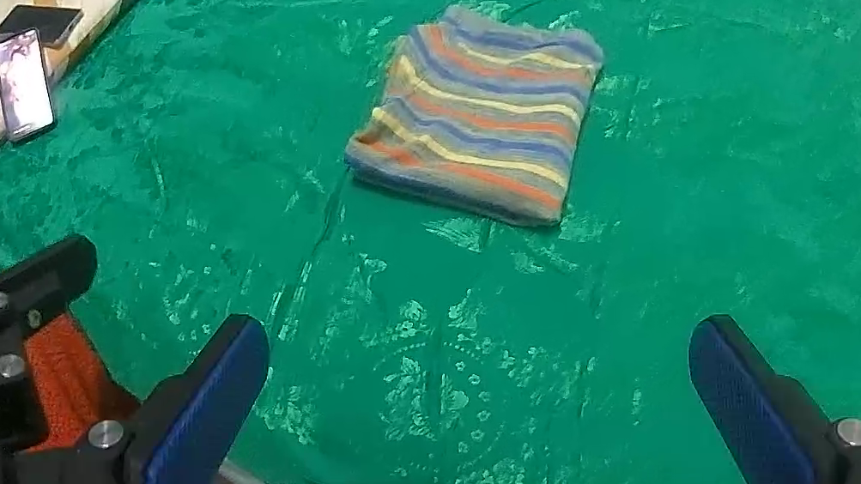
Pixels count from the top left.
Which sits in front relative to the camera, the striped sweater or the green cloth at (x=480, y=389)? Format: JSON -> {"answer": "green cloth"}
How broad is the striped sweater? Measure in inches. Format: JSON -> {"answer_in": 8.2}
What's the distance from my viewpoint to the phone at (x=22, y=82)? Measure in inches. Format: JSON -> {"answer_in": 20.6}
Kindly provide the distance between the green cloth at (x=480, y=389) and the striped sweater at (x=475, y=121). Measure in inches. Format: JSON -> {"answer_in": 10.5}
